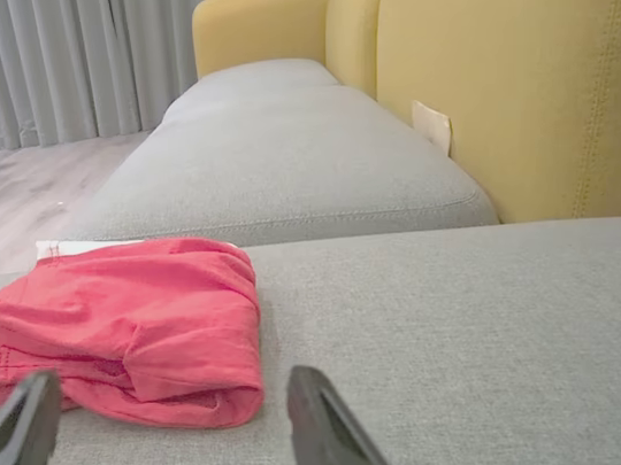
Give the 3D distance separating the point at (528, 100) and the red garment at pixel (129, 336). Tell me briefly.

About 0.60 m.

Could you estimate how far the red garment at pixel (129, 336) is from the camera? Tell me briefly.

Roughly 0.25 m.

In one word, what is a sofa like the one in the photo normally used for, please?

Sitting

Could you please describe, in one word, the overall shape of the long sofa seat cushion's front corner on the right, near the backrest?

Rounded

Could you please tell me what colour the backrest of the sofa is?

The backrest of the sofa is yellow.

